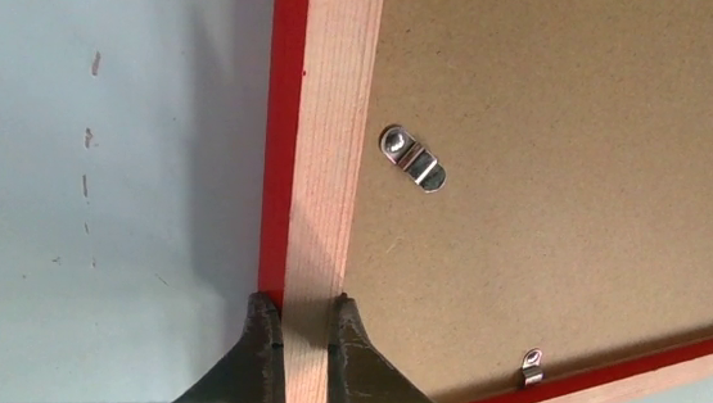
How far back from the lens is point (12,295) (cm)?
12.0
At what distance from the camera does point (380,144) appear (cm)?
14.3
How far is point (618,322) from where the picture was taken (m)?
0.232
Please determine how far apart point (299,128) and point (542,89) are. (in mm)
75
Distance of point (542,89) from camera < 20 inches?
Yes
